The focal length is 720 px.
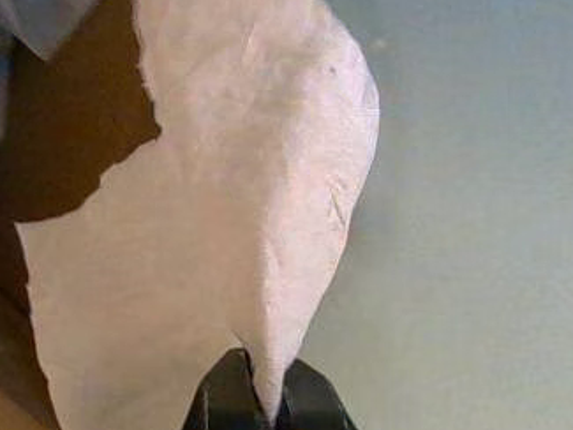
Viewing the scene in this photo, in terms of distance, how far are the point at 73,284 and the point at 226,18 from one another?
6.5 centimetres

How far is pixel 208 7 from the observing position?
0.14 m

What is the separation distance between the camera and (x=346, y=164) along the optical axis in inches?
4.49

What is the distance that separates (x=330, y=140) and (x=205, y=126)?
0.02m

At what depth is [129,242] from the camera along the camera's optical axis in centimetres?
14.3

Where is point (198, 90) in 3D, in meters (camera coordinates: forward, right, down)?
(0.130, -0.016, -0.022)

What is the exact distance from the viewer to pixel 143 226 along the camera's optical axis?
0.14 metres

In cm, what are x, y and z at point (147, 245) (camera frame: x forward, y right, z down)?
(13.8, -2.7, 0.6)

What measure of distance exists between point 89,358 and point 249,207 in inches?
2.27

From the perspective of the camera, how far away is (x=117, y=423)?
13.2 cm

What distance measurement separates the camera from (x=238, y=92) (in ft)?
0.41

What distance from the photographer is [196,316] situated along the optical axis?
119 mm

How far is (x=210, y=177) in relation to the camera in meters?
0.12

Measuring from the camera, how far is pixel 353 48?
4.82 inches

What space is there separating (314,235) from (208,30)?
0.169ft

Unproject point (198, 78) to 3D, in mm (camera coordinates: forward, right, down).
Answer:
(131, -16, -24)
